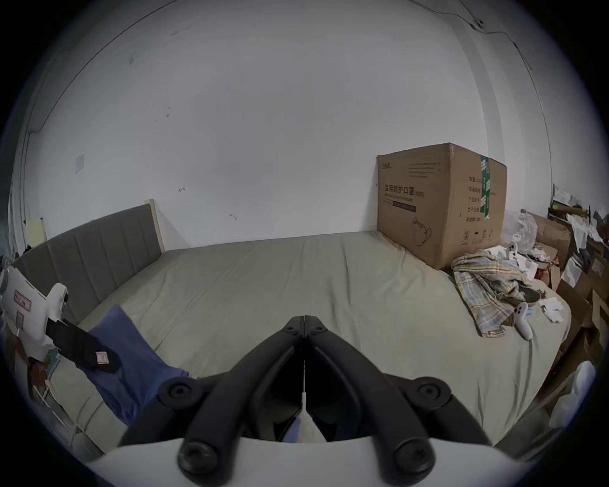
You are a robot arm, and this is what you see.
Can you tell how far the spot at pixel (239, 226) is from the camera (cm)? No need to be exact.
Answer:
107 cm
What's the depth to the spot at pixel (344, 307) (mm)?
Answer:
463 mm
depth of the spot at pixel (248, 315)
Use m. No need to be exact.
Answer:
0.45 m
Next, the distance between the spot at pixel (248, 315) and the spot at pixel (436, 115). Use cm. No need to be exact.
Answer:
172 cm
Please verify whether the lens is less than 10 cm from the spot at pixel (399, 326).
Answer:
no
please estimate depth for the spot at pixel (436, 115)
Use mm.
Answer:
896 mm
